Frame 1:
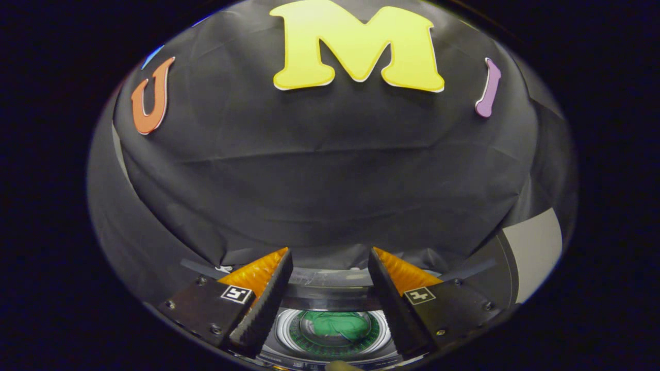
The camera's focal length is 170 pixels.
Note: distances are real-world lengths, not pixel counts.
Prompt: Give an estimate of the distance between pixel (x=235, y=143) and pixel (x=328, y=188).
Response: 30.5cm.

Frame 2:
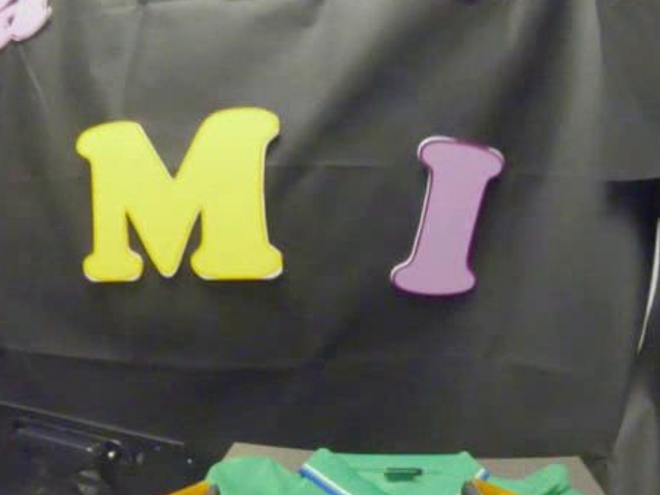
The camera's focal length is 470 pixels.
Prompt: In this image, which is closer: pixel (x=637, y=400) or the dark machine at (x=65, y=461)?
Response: The dark machine at (x=65, y=461).

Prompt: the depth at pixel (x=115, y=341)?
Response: 80.5cm.

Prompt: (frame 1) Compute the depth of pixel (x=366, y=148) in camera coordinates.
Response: 40.3cm.

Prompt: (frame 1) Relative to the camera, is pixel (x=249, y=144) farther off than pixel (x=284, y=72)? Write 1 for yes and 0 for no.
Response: 1

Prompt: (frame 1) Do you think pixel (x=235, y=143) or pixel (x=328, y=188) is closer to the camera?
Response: Pixel (x=235, y=143).

